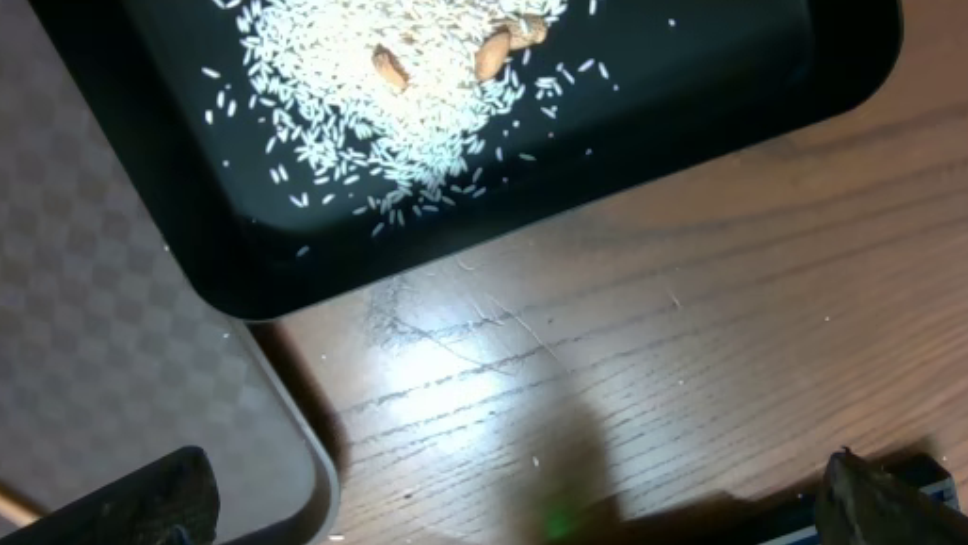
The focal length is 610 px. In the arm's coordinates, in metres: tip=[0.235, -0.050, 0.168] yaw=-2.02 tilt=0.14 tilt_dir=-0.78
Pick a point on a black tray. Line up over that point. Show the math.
Black tray: at (774, 55)
Spot straight below the gripper: (491, 237)
Offset right in the image ≈ 0.116 m
Offset up in the image ≈ 0.077 m
Image right, in the arm's axes = (cos(yaw), sin(yaw)) = (cos(-2.02), sin(-2.02)) = (-0.434, -0.901)
Image up, in the arm's axes = (-sin(yaw), cos(yaw)) = (0.901, -0.434)
Move = offset right · image right + offset up · image up = 0.116 · (-0.434, -0.901) + 0.077 · (0.901, -0.434) = (0.019, -0.138) m
Goal = tip + move = (0.235, -0.050) + (0.019, -0.138) = (0.254, -0.188) m
Distance to move = √(0.019² + (-0.138)²) = 0.139 m
Lined up before moving (within 0.02 m)? 0.139 ≥ 0.02, so no
